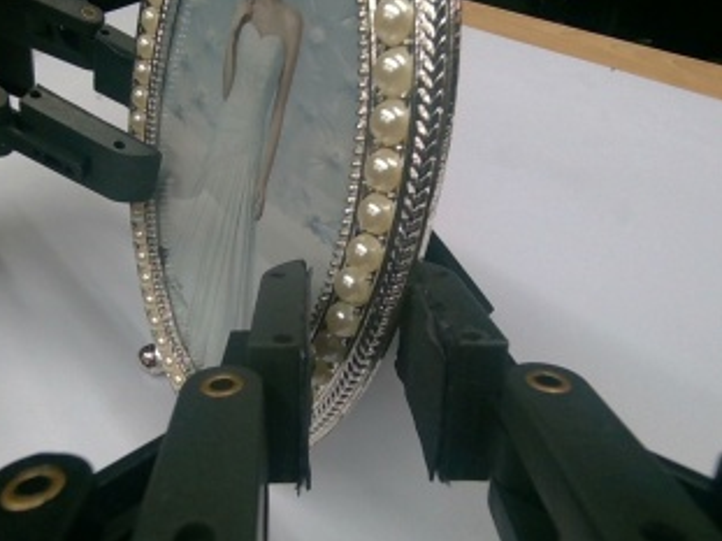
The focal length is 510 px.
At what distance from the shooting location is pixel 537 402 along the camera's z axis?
0.218ft

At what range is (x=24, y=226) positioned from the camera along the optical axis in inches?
9.70

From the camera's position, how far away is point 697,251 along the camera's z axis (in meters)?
0.240

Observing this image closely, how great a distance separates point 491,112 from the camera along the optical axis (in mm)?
324

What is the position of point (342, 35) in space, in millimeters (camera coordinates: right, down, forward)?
(-4, -45, 96)

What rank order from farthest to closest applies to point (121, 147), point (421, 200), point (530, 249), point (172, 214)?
point (530, 249), point (172, 214), point (121, 147), point (421, 200)

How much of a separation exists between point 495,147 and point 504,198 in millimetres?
47

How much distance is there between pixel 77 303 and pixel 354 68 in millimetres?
178

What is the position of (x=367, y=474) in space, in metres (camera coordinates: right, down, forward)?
(0.002, 0.067, 0.166)

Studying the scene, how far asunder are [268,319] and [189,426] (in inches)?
0.92

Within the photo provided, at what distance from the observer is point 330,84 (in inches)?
3.90

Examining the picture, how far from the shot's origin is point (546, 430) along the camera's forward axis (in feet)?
0.201

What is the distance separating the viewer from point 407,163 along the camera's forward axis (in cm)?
8.4

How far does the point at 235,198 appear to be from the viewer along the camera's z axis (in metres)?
0.142

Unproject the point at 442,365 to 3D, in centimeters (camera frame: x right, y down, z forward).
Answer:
(1.2, 1.4, 7.5)

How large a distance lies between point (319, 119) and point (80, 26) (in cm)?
12.1

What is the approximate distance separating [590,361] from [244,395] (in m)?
0.168

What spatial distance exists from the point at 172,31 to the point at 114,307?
0.383ft

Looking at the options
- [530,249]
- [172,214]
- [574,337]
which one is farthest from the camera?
[530,249]

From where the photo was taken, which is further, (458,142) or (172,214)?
(458,142)

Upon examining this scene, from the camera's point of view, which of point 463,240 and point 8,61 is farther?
point 463,240

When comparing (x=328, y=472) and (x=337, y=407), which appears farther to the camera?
(x=328, y=472)

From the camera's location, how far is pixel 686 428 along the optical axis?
0.594 ft
